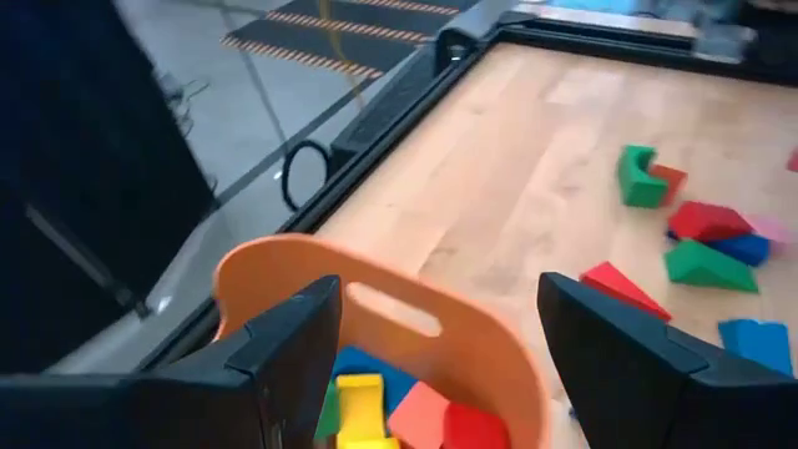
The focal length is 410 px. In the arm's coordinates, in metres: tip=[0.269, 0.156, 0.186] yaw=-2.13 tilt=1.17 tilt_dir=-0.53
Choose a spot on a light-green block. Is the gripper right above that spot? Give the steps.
Light-green block: pixel (702, 267)
Going straight down, the gripper lands: below the image
Offset right in the image ≈ 0.217 m
Offset up in the image ≈ 0.144 m
Image right, in the arm's axes = (cos(yaw), sin(yaw)) = (cos(-2.13), sin(-2.13)) = (-0.531, -0.848)
Image up, in the arm's axes = (-sin(yaw), cos(yaw)) = (0.848, -0.531)
Move = offset right × image right + offset up × image up = 0.217 × (-0.531, -0.848) + 0.144 × (0.848, -0.531) = (0.007, -0.260) m
Goal = tip + move = (0.269, 0.156) + (0.007, -0.260) = (0.276, -0.104) m
Length of the move = √(0.007² + (-0.260)²) = 0.260 m
Lined up (within 0.02 m)? 0.260 ≥ 0.02, so no
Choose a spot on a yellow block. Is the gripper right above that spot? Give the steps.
Yellow block: pixel (358, 387)
Going straight down, the gripper lands: below the image
Offset right in the image ≈ -0.049 m
Offset up in the image ≈ 0.052 m
Image right, in the arm's axes = (cos(yaw), sin(yaw)) = (cos(-2.13), sin(-2.13)) = (-0.531, -0.848)
Image up, in the arm's axes = (-sin(yaw), cos(yaw)) = (0.848, -0.531)
Move = offset right × image right + offset up × image up = -0.049 × (-0.531, -0.848) + 0.052 × (0.848, -0.531) = (0.070, 0.014) m
Goal = tip + move = (0.269, 0.156) + (0.070, 0.014) = (0.339, 0.170) m
Length of the move = √(0.070² + 0.014²) = 0.071 m
Lined up (within 0.02 m)? 0.071 ≥ 0.02, so no
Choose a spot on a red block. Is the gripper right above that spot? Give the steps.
Red block: pixel (702, 222)
Going straight down, the gripper lands: below the image
Offset right in the image ≈ 0.229 m
Offset up in the image ≈ 0.179 m
Image right, in the arm's axes = (cos(yaw), sin(yaw)) = (cos(-2.13), sin(-2.13)) = (-0.531, -0.848)
Image up, in the arm's axes = (-sin(yaw), cos(yaw)) = (0.848, -0.531)
Move = offset right × image right + offset up × image up = 0.229 × (-0.531, -0.848) + 0.179 × (0.848, -0.531) = (0.030, -0.289) m
Goal = tip + move = (0.269, 0.156) + (0.030, -0.289) = (0.299, -0.133) m
Length of the move = √(0.030² + (-0.289)²) = 0.291 m
Lined up (within 0.02 m)? 0.291 ≥ 0.02, so no
